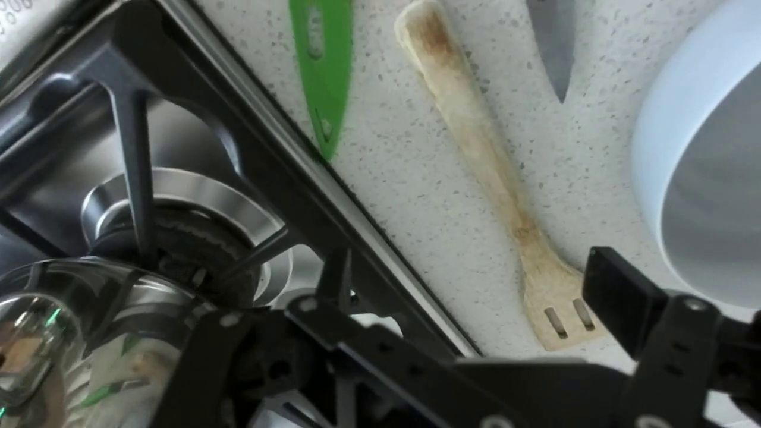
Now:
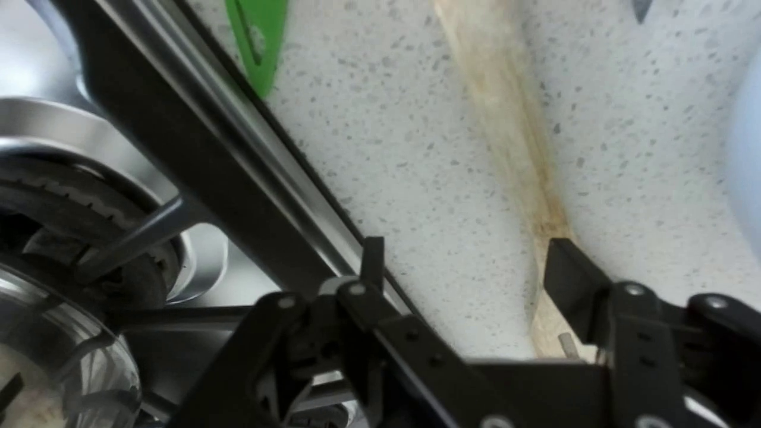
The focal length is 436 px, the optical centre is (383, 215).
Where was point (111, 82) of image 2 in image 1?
[252, 166]
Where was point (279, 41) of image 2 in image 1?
[339, 127]
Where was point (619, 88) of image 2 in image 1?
[558, 138]
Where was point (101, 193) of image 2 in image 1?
[211, 229]
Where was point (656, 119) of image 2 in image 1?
[586, 155]
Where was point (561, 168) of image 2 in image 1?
[528, 190]
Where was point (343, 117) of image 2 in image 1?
[380, 168]
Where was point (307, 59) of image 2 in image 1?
[356, 136]
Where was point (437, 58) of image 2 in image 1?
[439, 129]
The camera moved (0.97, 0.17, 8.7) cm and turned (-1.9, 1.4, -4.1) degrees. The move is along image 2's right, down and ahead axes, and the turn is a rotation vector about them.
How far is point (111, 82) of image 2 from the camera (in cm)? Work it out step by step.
Same point in image 1: (252, 166)
Lens distortion: small
Without the rotation = (252, 166) rotated by (1.9, -1.4, 4.1) degrees = (244, 141)
Parallax in x = 244 - 111 = 133 px
Pixels from centre = 244 - 383 = -139 px
Depth = (focal length · move right - pixels from centre · move ahead) / parallax = (436 · 0.97 - (-139) · 8.7) / 133 = (422.92 - (-1209.3)) / 133 = 1632.22 / 133 = 12.3 cm
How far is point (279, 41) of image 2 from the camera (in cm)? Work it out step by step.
Same point in image 1: (339, 127)
Lens distortion: small
Without the rotation = (339, 127) rotated by (1.9, -1.4, 4.1) degrees = (335, 108)
Parallax in y = 108 - 41 = 67 px
Pixels from centre = 108 - 215 = -107 px
Depth = (focal length · move down - pixels from centre · move ahead) / parallax = (436 · 0.17 - (-107) · 8.7) / 67 = (74.12 - (-930.9)) / 67 = 1005.02 / 67 = 15.0 cm
